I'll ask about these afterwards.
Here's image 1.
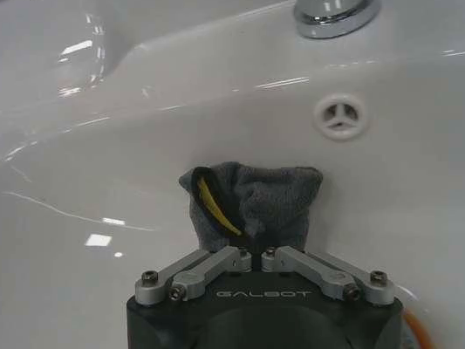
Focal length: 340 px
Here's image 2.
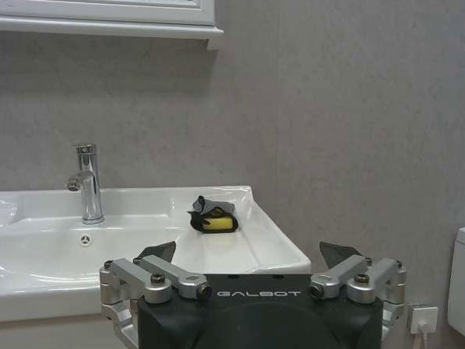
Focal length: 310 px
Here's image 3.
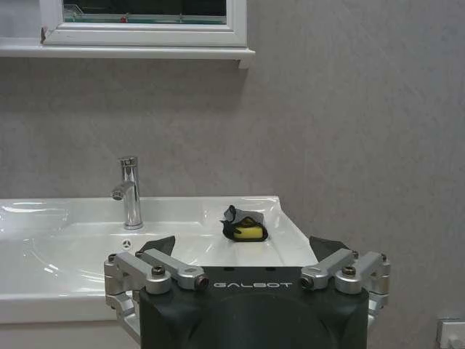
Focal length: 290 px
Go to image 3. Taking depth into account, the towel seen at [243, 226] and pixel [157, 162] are 326 millimeters apart.
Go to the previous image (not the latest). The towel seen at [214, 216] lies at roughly 661 millimeters from the camera.
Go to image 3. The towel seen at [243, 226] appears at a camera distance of 656 millimeters.
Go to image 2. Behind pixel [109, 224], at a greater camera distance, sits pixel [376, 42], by 131 millimeters.
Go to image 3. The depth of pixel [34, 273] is 644 millimeters.
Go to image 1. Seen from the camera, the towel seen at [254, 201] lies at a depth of 213 millimeters.
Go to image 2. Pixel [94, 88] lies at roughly 769 millimeters from the camera.
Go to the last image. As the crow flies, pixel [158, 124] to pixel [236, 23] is 334 millimeters.
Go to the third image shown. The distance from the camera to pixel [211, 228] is 758 millimeters.
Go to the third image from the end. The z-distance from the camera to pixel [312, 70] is 183 millimeters.
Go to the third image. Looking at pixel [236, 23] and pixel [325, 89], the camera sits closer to pixel [236, 23].
